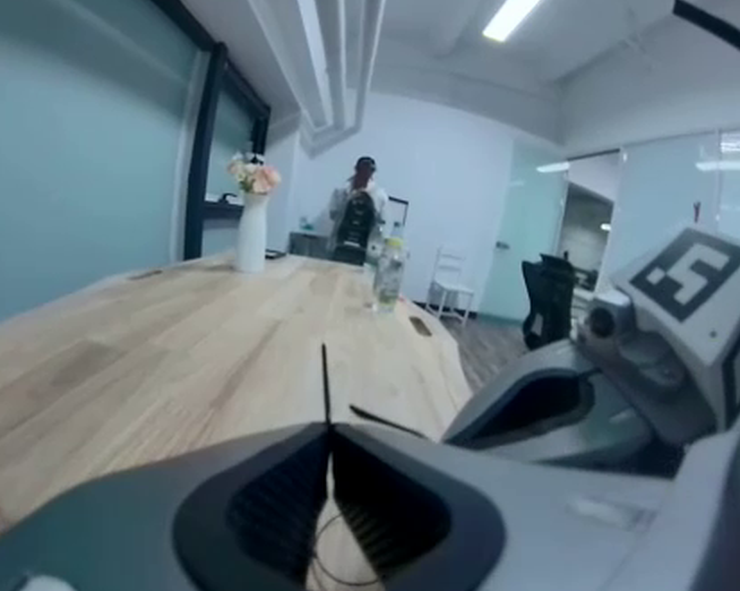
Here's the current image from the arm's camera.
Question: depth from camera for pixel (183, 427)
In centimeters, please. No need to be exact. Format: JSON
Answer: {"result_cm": 19}

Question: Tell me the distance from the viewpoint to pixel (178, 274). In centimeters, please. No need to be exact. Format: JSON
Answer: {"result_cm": 60}

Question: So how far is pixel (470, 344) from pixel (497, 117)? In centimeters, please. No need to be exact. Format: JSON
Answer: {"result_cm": 288}

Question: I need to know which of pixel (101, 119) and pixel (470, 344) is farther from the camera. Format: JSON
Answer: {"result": "pixel (470, 344)"}

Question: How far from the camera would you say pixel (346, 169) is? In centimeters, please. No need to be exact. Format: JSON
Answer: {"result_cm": 302}

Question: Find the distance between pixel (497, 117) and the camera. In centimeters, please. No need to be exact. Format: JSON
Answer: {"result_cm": 306}

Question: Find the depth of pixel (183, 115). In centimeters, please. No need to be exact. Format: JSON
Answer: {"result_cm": 97}

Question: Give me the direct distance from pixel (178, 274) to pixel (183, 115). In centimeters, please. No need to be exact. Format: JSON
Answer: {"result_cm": 97}

